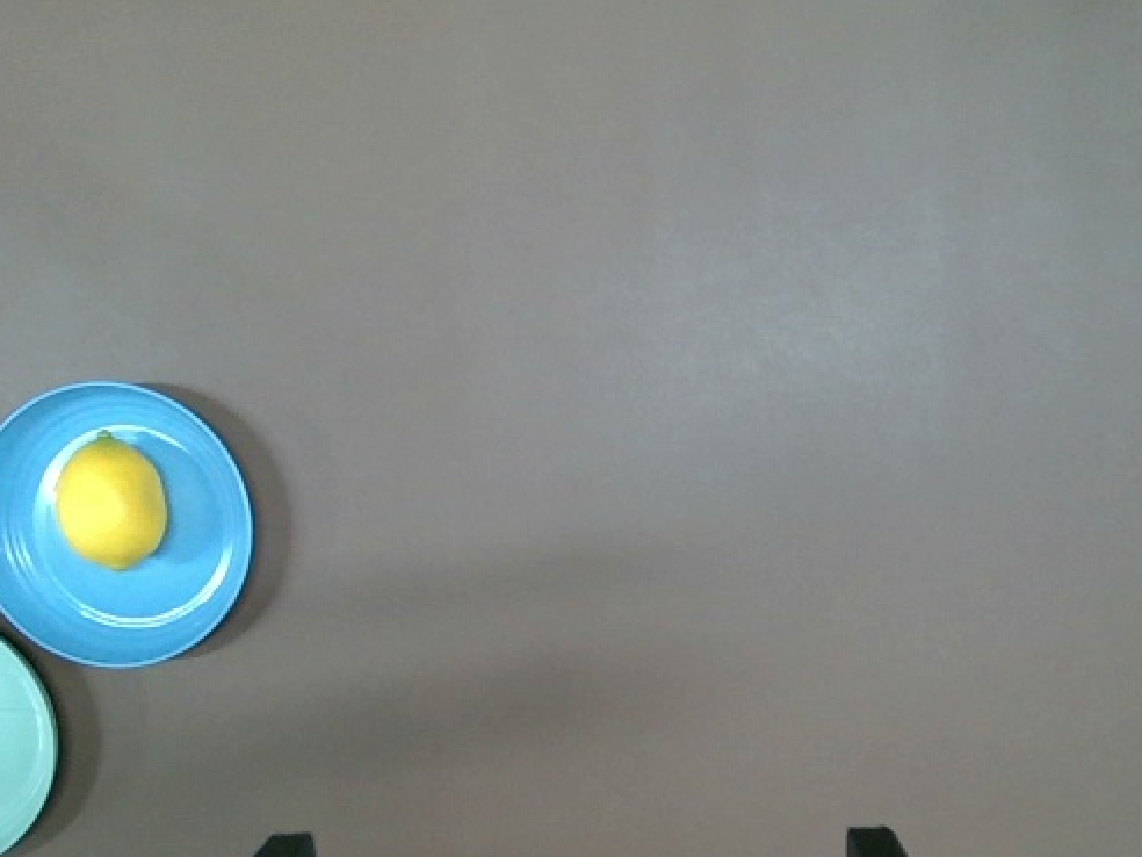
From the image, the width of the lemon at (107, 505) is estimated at 7.7 centimeters.
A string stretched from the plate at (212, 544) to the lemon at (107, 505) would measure 7.4 centimeters.
